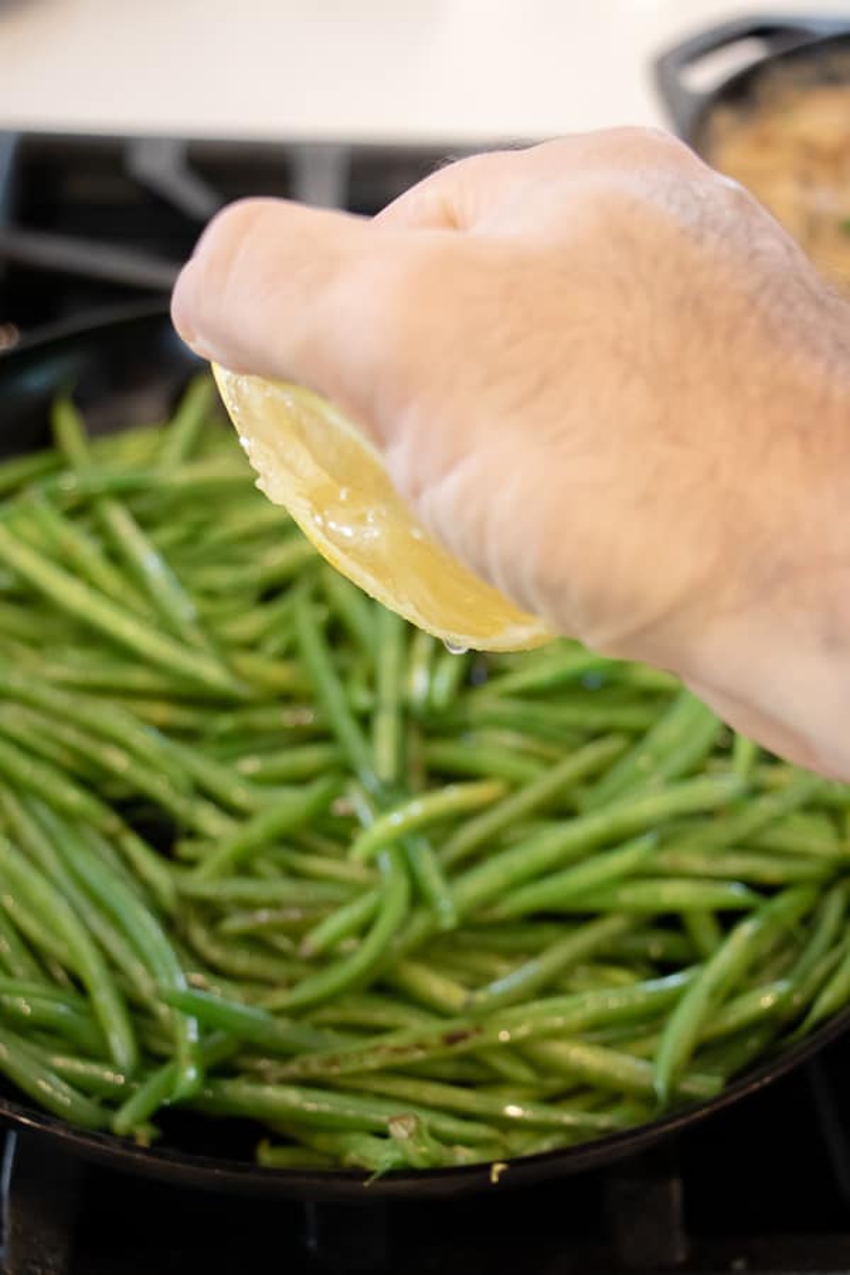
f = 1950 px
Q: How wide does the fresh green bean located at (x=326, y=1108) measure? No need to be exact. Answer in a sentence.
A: The real width of the fresh green bean located at (x=326, y=1108) is roughly 9 mm.
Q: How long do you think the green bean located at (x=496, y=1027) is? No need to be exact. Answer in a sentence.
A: A ruler laid along the green bean located at (x=496, y=1027) would read about 102 mm.
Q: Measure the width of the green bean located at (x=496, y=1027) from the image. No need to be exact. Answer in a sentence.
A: The span of the green bean located at (x=496, y=1027) from edge to edge is 7 mm.
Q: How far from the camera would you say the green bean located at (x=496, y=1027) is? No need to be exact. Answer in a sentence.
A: Looking through the camera, the green bean located at (x=496, y=1027) is about 477 mm away.
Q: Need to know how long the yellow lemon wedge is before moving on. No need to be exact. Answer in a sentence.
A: Lengthwise, the yellow lemon wedge comes in at around 82 mm.
